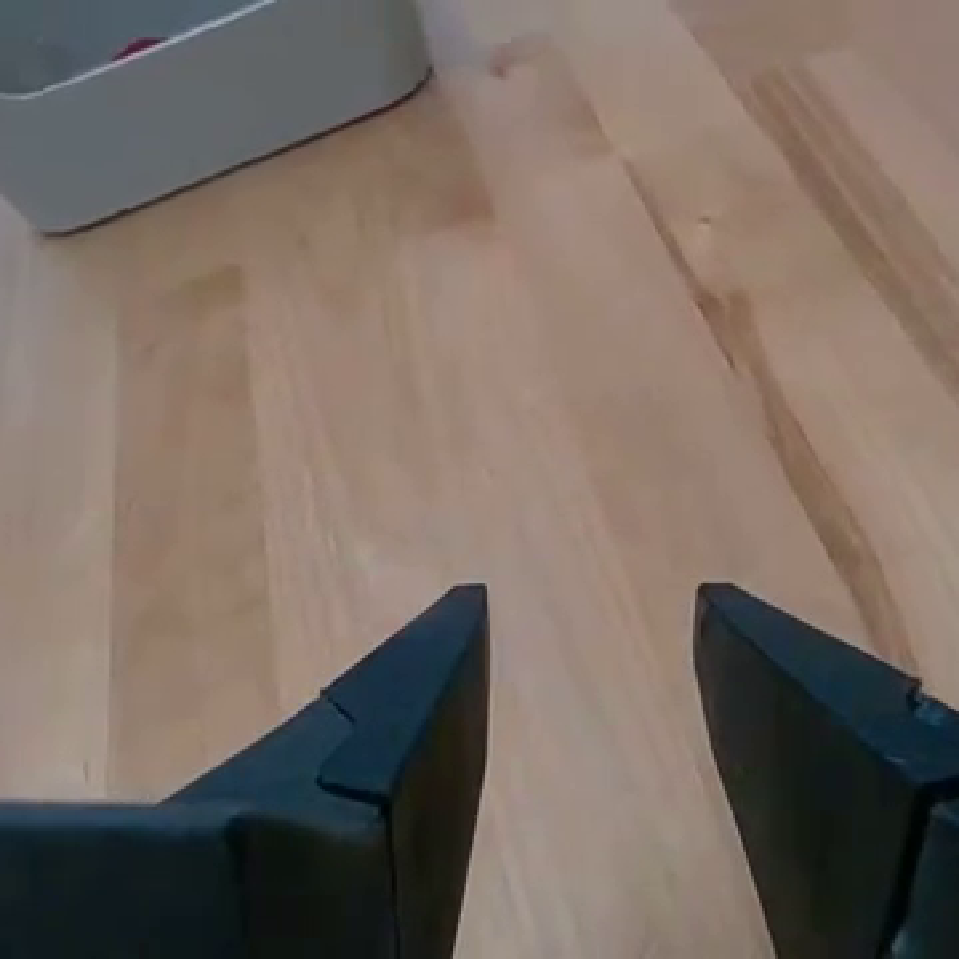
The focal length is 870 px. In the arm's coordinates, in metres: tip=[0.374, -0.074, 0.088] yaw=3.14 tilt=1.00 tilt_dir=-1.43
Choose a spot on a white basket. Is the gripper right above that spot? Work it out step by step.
White basket: pixel (81, 131)
Where the gripper would land: (658, 830)
Error right in the image: about -0.179 m
Error up in the image: about 0.238 m
Image right, in the arm's axes = (cos(yaw), sin(yaw)) = (cos(3.14), sin(3.14)) = (-1.000, 0.002)
Image up, in the arm's axes = (-sin(yaw), cos(yaw)) = (-0.002, -1.000)
Move = error right * image right + error up * image up = -0.179 * (-1.000, 0.002) + 0.238 * (-0.002, -1.000) = (0.179, -0.238) m
Target = tip + move = (0.374, -0.074) + (0.179, -0.238) = (0.553, -0.312) m
Distance to move = sqrt(0.179^2 + (-0.238)^2) = 0.298 m
Lined up (within 0.02 m)? 0.298 >= 0.02, so no
